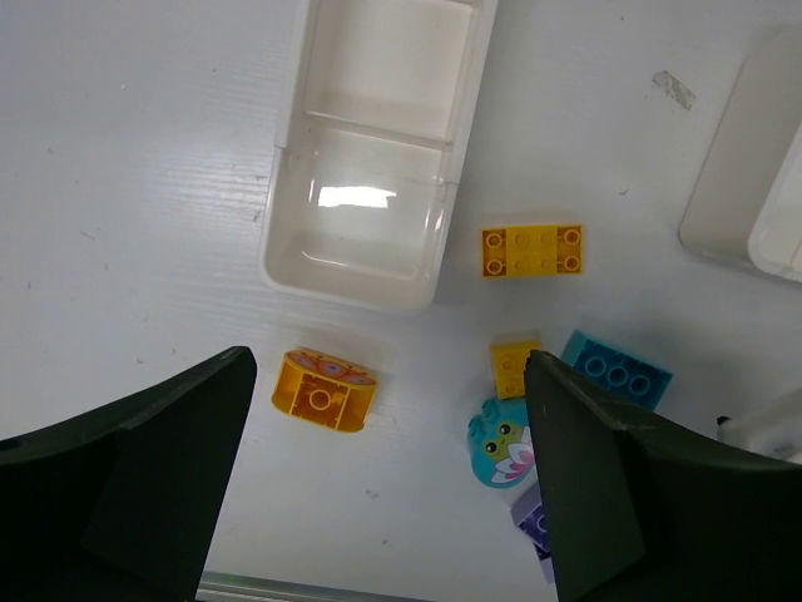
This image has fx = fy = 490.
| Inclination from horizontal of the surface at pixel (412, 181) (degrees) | 1 deg |
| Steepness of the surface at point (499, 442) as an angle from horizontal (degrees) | 2 deg |
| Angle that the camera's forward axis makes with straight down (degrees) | 10 deg |
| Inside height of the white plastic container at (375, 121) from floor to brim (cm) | 5.7 cm |
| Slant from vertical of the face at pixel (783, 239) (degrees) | 89 deg |
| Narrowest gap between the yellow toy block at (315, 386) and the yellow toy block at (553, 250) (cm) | 9.3 cm |
